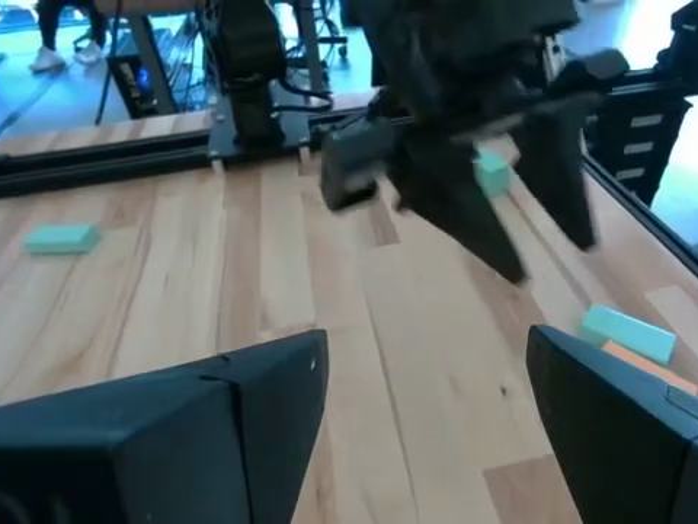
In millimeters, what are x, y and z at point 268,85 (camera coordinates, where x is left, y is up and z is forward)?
(95, 210, 571)

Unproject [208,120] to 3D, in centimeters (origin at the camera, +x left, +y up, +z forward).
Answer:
(20.5, 20.9, 71.2)

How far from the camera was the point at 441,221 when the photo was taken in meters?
0.255

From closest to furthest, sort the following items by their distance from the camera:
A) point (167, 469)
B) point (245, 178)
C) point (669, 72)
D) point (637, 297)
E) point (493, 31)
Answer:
point (167, 469)
point (493, 31)
point (637, 297)
point (245, 178)
point (669, 72)

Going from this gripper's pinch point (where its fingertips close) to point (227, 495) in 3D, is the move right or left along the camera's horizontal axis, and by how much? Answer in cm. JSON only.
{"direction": "left", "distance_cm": 3.3}

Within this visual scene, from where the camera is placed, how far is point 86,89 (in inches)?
131.02

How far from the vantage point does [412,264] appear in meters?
0.426

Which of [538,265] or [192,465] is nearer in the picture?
[192,465]

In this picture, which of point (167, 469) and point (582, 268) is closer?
point (167, 469)

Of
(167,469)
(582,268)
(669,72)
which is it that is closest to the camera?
(167,469)

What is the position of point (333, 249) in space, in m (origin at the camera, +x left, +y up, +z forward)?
(0.013, 0.012, 0.455)

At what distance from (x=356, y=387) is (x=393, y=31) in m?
0.228

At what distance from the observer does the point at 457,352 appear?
0.346 m

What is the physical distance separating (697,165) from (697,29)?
6.120ft

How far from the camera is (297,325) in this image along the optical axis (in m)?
0.385

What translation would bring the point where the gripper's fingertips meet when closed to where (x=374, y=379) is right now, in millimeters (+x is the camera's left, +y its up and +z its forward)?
(0, -64, 228)

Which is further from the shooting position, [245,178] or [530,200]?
[245,178]

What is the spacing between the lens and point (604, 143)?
0.650m

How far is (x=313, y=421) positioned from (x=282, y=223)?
0.413m

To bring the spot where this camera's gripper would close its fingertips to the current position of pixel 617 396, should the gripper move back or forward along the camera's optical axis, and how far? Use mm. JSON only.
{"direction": "back", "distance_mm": 40}

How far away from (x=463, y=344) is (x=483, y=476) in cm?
10.2

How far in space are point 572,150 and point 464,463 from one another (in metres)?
0.193

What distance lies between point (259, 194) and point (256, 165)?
0.073 meters

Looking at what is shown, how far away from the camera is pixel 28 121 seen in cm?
298.2

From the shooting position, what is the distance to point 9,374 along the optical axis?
378 mm

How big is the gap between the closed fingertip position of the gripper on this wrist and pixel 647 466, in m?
0.053

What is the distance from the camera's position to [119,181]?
1.973 feet
